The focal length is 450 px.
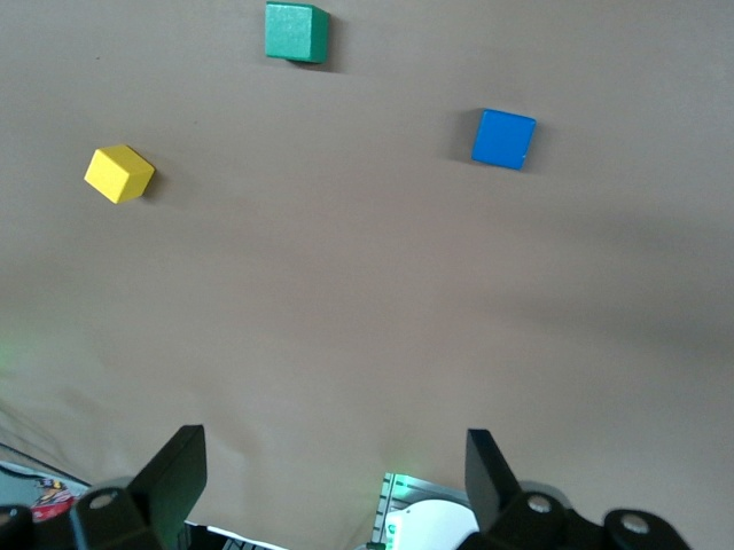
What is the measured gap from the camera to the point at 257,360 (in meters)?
0.672

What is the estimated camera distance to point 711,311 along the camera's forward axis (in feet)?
1.648

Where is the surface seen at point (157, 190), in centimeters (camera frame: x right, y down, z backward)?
(-28.6, -11.6, -59.5)

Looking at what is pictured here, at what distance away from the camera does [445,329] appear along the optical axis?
58.4 cm

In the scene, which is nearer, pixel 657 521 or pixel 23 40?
pixel 657 521

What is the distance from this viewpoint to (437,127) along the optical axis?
0.489 m

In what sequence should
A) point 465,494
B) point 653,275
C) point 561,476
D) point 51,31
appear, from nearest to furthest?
1. point 653,275
2. point 51,31
3. point 561,476
4. point 465,494

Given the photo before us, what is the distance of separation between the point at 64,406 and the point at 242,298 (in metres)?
0.472

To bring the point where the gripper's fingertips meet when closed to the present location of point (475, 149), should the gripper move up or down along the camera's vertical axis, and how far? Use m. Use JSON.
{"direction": "up", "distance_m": 0.188}

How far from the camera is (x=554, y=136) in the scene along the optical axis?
1.536ft

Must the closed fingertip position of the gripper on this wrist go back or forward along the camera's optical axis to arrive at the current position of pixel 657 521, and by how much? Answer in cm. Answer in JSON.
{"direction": "back", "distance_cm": 6.8}

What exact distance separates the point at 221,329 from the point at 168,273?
0.370 ft

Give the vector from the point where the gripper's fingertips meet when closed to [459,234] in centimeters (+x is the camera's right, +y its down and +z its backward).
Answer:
(11.7, -11.1, -36.7)

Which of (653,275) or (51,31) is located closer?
(653,275)

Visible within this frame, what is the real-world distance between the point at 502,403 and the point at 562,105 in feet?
1.261

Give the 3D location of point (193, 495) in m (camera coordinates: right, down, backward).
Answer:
(-0.056, 0.069, -0.139)

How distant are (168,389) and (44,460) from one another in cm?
40.2

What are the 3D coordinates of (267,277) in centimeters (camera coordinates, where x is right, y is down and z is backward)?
(-14.1, 0.1, -61.1)

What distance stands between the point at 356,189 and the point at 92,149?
36.7 cm

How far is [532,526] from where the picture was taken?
0.097 m

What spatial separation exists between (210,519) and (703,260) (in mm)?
911

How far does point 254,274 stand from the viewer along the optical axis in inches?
24.19

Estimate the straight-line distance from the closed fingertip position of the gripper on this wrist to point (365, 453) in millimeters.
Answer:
578

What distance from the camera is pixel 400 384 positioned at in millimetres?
633

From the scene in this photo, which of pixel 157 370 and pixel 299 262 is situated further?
pixel 157 370

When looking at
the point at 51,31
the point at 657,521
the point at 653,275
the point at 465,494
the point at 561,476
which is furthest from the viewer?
the point at 465,494

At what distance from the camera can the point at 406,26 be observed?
0.457 metres
